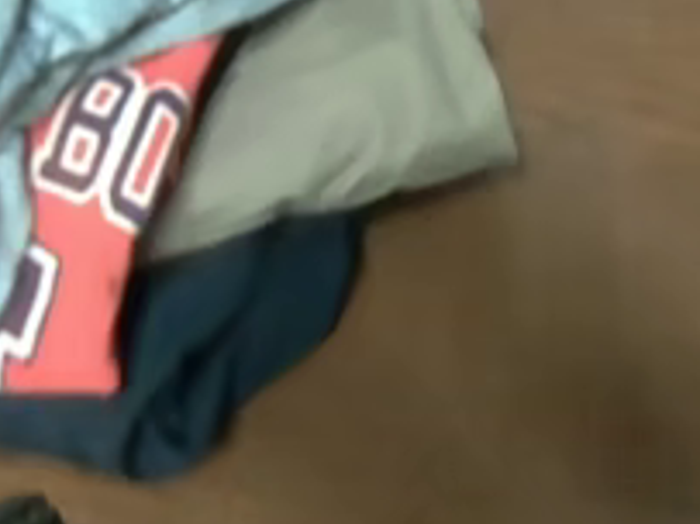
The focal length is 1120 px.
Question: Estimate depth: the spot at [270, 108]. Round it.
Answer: 38 centimetres.

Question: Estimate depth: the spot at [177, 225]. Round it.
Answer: 37 centimetres.

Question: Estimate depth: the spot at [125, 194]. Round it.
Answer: 35 centimetres.

